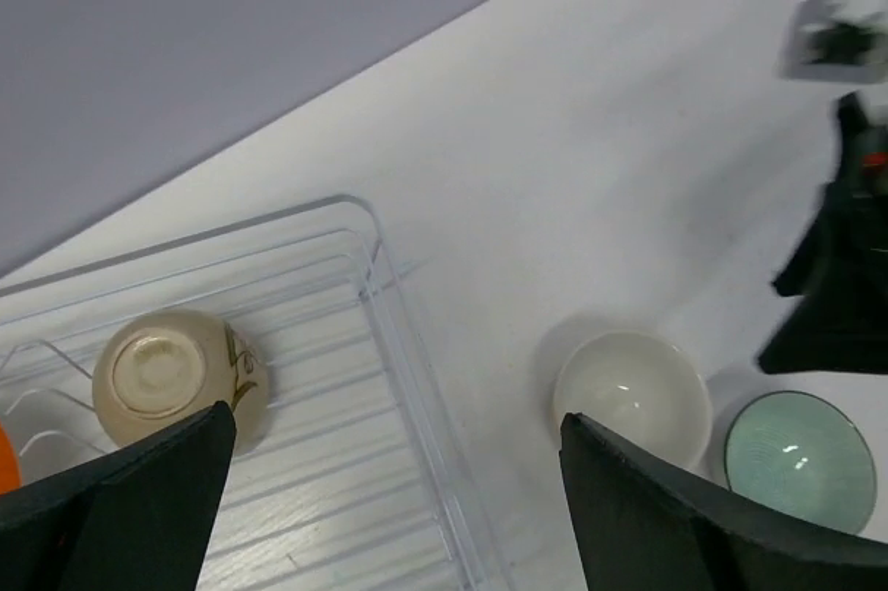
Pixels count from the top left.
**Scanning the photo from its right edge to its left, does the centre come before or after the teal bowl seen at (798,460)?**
after

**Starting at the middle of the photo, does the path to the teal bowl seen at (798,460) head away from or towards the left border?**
away from

